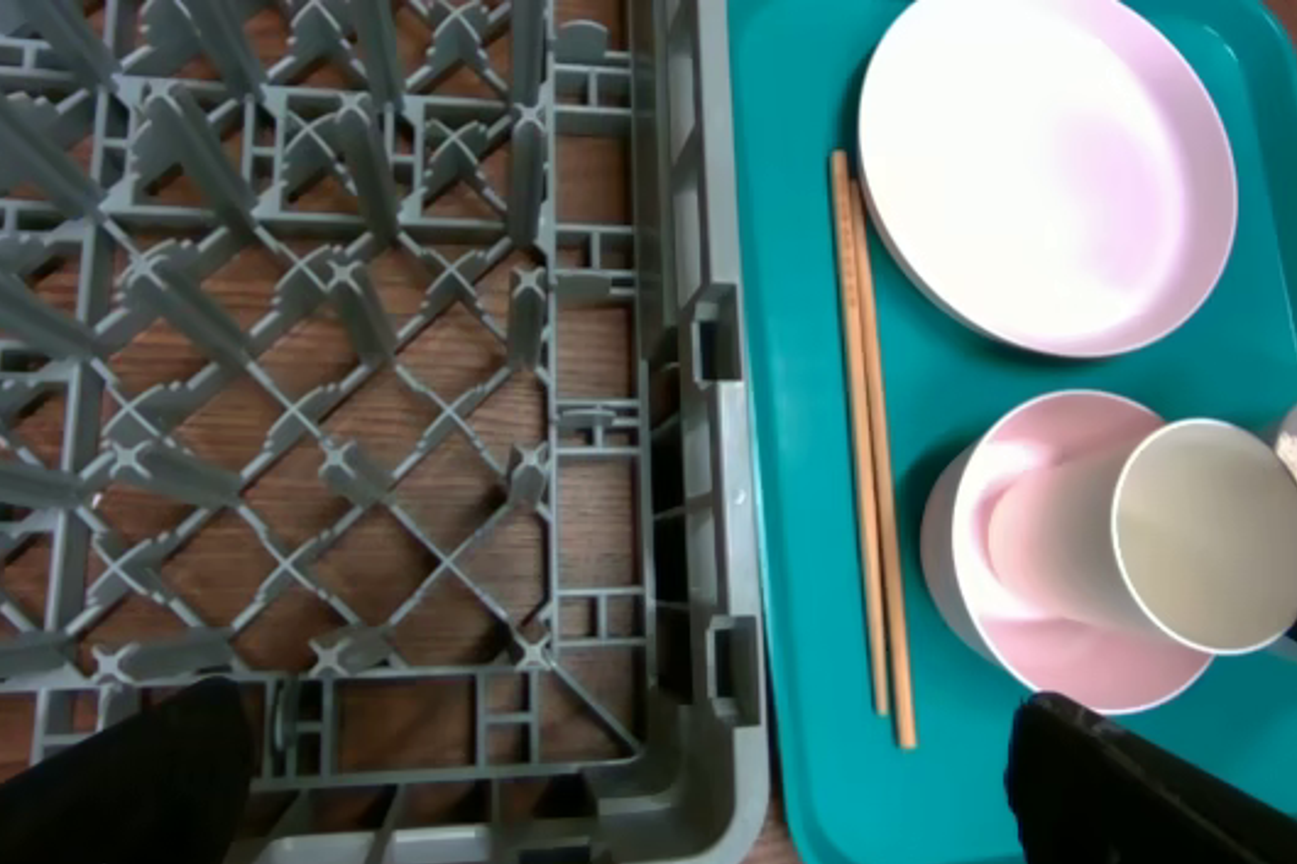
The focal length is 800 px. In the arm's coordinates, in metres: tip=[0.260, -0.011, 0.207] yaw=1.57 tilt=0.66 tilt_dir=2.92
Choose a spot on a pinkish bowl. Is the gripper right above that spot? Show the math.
Pinkish bowl: at (1024, 615)
Going straight down, the gripper lands at: (537, 635)
Offset right in the image: about 0.191 m
Offset up in the image: about 0.007 m
Image right, in the arm's axes = (cos(yaw), sin(yaw)) = (cos(1.57), sin(1.57)) = (0.001, 1.000)
Image up, in the arm's axes = (-sin(yaw), cos(yaw)) = (-1.000, 0.001)
Move = offset right * image right + offset up * image up = 0.191 * (0.001, 1.000) + 0.007 * (-1.000, 0.001) = (-0.007, 0.191) m
Goal = tip + move = (0.260, -0.011) + (-0.007, 0.191) = (0.253, 0.180) m
Length of the move = sqrt((-0.007)^2 + 0.191^2) = 0.191 m
Lined up (within 0.02 m)? 0.191 >= 0.02, so no
